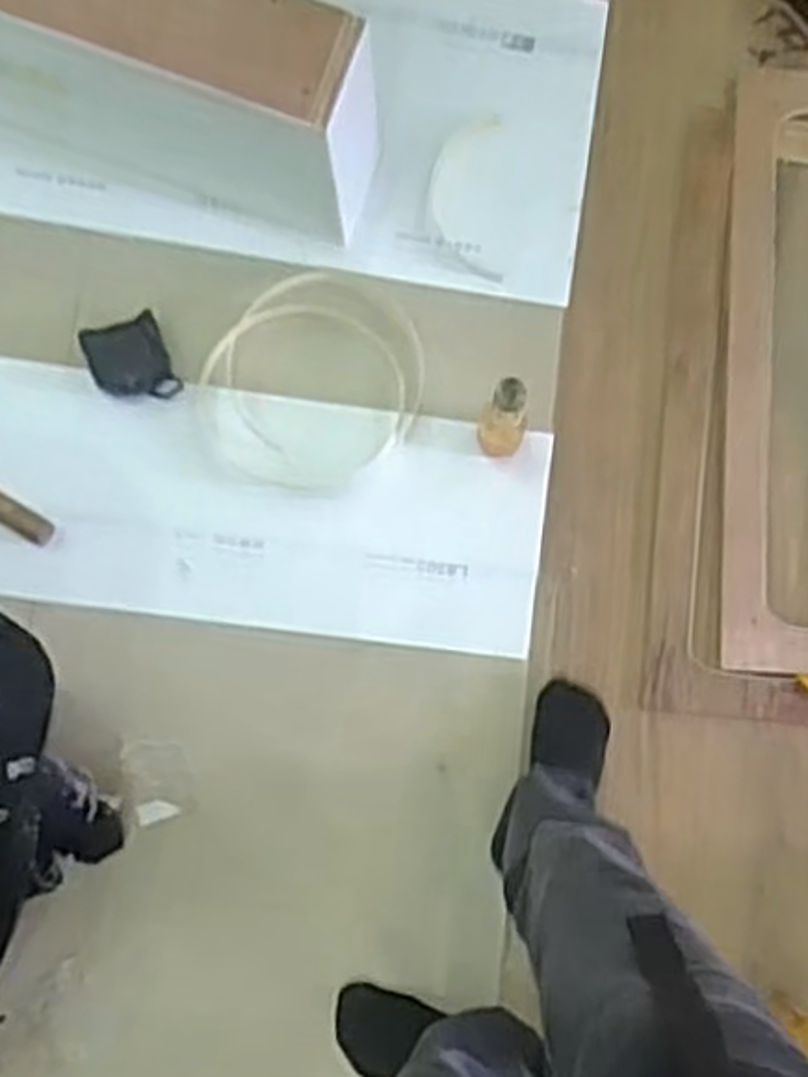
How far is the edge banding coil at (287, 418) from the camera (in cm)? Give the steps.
Edges: (197, 383), (424, 383)
Real span ≈ 25.3 cm
Span in the image = 424 − 197 = 227 px
Focal length ≈ 1180 px
Distance from the camera = focal length × real span ÷ span in the image = 1180 × 25.3 ÷ 227 = 131.5 cm
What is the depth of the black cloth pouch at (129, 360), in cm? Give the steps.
Edges: (136, 315), (169, 399)
Real span ≈ 10.0 cm
Span in the image = √((169 − 136)² + (399 − 315)²) = 90 px
Distance from the camera = focal length × real span ÷ span in the image = 1180 × 10.0 ÷ 90 = 131.1 cm
